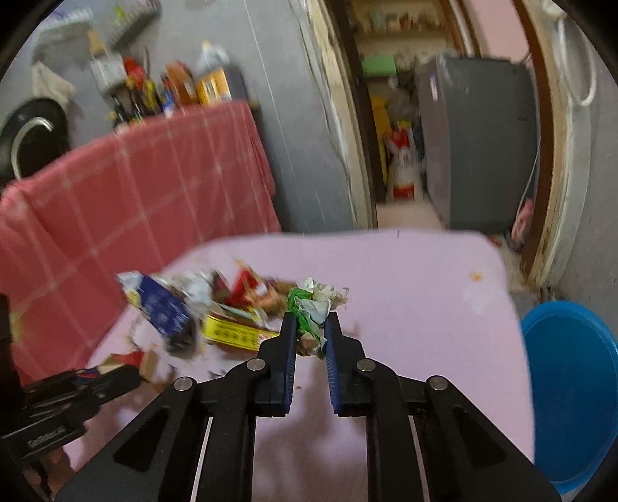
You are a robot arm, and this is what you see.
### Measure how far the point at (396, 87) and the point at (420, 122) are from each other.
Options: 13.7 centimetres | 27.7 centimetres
27.7 centimetres

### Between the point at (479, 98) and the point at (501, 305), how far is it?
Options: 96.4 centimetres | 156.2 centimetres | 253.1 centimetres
96.4 centimetres

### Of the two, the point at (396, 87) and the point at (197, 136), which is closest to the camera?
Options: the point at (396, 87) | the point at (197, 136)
the point at (197, 136)

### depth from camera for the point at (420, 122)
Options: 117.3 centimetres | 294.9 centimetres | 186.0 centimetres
117.3 centimetres

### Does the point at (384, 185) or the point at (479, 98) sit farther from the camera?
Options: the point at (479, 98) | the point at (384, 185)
the point at (384, 185)

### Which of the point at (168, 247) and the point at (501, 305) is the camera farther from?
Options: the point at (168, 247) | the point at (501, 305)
the point at (168, 247)

